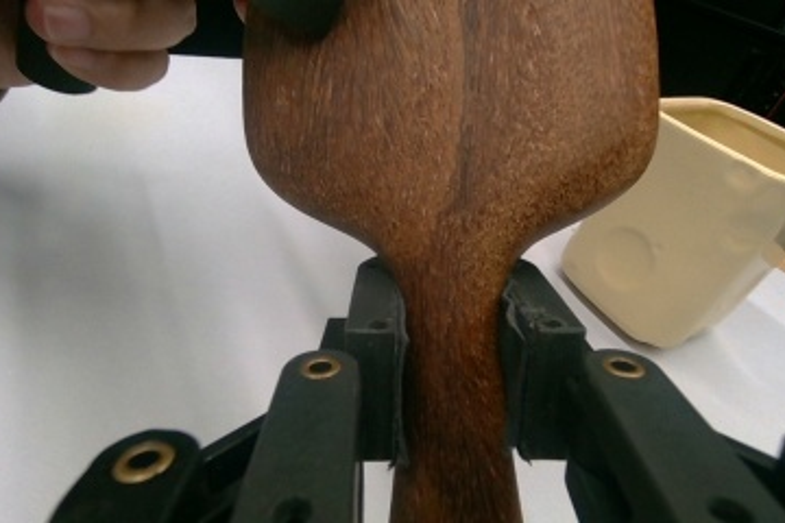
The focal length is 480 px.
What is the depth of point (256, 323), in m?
0.218
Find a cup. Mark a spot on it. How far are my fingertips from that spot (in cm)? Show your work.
Where the fingertips would meet: pixel (440, 288), depth ≈ 11.2 cm
Cup: pixel (670, 256), depth ≈ 22.4 cm
Ahead = object depth - fingertip depth = 22.4 - 11.2 = 11.2 cm
Right of the fingertips ≈ 11.9 cm
Down from the fingertips ≈ -0.9 cm
Straight-line distance = sqrt(ahead^2 + right^2 + down^2) = sqrt(11.2^2 + 11.9^2 + (-0.9)^2) = 16.4 cm
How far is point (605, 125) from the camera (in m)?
0.071
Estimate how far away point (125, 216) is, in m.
0.251
